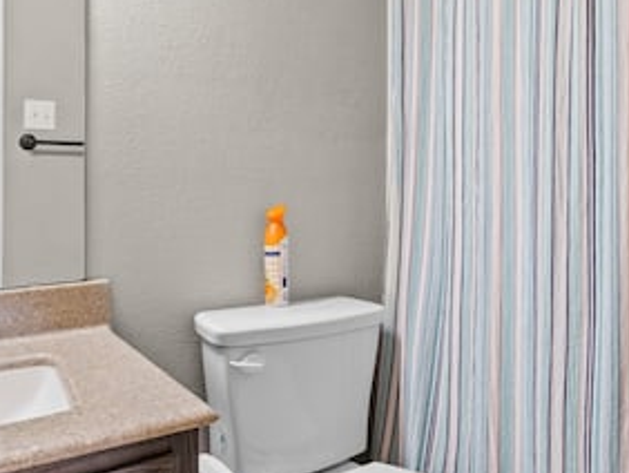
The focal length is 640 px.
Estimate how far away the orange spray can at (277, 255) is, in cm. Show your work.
Endpoints: (275, 204), (275, 305)
Real size ≈ 25.4 cm
Size in the image = 305 - 204 = 101 px
Distance from the camera = focal length · real size / size in the image = 640 · 25.4 / 101 = 161.0 cm
